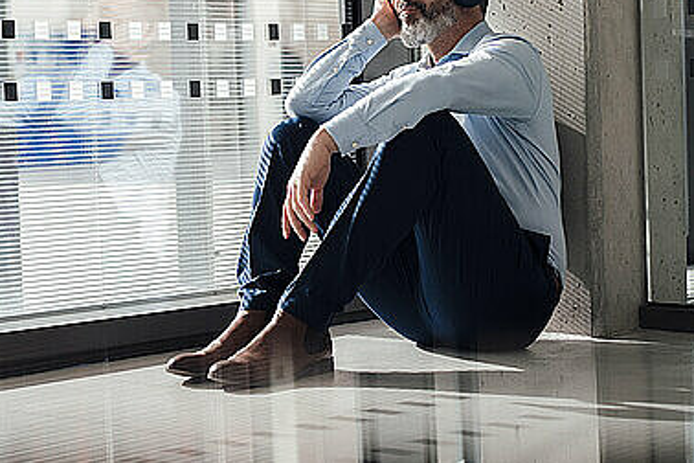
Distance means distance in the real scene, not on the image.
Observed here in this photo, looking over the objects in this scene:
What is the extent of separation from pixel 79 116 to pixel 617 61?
1349 millimetres

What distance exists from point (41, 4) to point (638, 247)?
1.61 metres

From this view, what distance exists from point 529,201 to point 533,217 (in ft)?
0.13

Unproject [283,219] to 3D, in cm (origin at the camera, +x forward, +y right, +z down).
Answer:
(318, -13, -2)

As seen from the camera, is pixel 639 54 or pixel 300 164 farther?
pixel 639 54

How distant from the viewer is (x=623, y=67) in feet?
12.7

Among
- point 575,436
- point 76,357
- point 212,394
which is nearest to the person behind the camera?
point 575,436

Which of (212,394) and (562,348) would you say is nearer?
(212,394)

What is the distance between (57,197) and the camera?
367 cm

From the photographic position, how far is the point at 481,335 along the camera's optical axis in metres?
3.45

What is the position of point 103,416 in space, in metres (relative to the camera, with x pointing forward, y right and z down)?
(2.86, -0.46, 0.35)

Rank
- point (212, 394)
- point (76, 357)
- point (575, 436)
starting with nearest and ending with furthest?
point (575, 436)
point (212, 394)
point (76, 357)

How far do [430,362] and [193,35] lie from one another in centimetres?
112

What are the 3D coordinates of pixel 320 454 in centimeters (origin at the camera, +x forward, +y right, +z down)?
(242, -4, 35)

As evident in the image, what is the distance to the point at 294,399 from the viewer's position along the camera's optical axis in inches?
115

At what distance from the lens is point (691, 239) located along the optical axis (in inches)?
152

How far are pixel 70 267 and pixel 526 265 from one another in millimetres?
1133

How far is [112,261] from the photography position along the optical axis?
3797mm

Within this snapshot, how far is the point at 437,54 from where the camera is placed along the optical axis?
12.1 feet

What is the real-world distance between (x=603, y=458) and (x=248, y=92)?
198 centimetres

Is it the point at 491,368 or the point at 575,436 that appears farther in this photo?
the point at 491,368

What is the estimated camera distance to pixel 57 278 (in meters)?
3.69

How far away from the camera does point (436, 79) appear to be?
3212 millimetres
